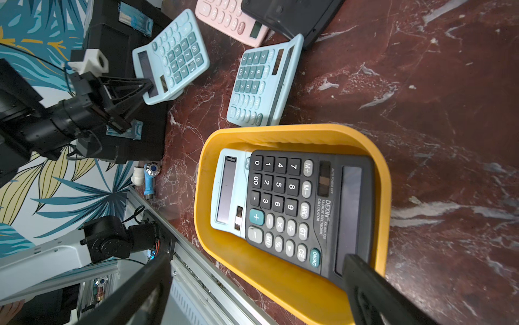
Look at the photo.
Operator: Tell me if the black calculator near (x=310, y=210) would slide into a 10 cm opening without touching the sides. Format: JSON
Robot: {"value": false}
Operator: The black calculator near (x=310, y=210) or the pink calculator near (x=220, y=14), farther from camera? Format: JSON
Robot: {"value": "pink calculator"}
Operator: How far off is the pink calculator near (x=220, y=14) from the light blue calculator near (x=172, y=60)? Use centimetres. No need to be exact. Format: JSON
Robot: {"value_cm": 12}
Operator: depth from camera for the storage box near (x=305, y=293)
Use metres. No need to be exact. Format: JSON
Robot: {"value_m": 0.18}
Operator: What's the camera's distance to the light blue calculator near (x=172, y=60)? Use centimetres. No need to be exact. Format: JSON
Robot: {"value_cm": 34}
